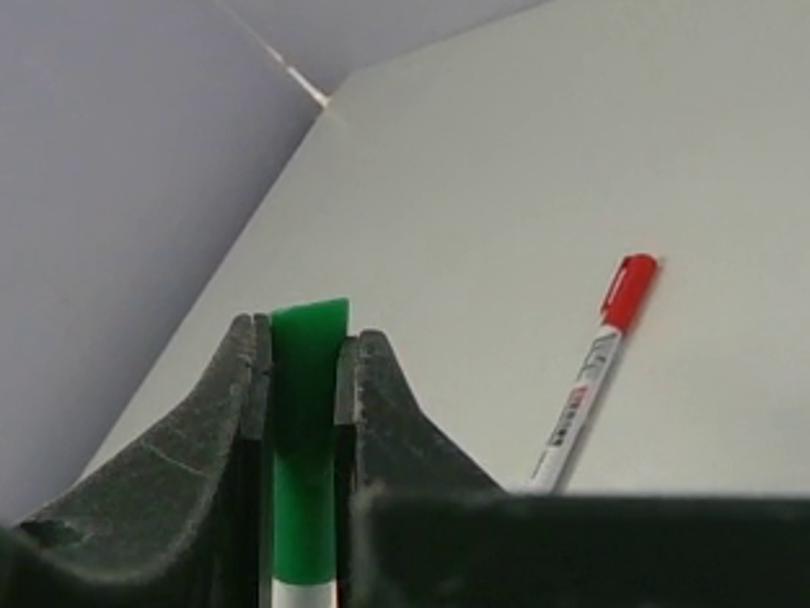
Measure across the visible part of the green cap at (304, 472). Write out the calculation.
Real size ≈ 4.1 cm
Opposite edges: (301, 583), (310, 307)
Size in the image = √((310 - 301)² + (583 - 307)²) = 276 px
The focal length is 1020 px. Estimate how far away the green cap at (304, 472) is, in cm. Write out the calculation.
Depth = focal length × real size / size in the image = 1020 × 4.1 / 276 = 15.2 cm
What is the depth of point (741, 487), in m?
0.357
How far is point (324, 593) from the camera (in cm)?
15.0
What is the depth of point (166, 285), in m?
0.866
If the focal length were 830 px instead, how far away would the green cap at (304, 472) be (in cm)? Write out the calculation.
Depth = focal length × real size / size in the image = 830 × 4.1 / 276 = 12.3 cm
